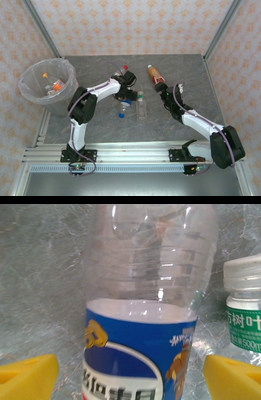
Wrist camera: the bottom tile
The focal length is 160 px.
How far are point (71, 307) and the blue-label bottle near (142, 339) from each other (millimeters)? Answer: 71 millimeters
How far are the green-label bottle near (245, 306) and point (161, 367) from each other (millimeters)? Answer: 66 millimeters
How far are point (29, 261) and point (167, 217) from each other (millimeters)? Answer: 101 millimeters
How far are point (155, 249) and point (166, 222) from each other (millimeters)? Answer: 20 millimeters
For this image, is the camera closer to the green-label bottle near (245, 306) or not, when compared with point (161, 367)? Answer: no
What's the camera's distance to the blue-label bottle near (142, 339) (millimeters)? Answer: 70 millimeters
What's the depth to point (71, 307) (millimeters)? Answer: 119 millimeters
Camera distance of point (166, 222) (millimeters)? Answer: 113 millimeters
